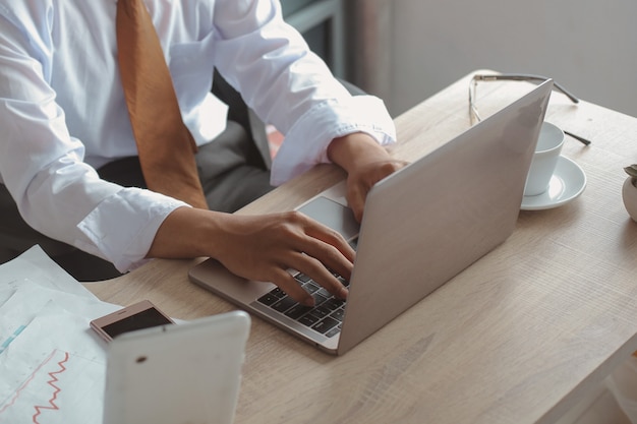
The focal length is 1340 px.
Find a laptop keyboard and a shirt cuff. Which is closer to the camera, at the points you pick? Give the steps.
Laptop keyboard: at (310, 314), depth ≈ 131.8 cm
Shirt cuff: at (330, 129), depth ≈ 158.5 cm
Comparison: 131.8 < 158.5
Answer: laptop keyboard
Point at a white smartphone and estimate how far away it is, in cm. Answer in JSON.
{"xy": [129, 320], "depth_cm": 130.7}
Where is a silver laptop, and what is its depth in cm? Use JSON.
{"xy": [406, 230], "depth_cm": 124.1}
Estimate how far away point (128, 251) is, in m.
1.43
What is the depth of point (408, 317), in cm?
132.0
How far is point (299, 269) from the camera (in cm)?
133.9
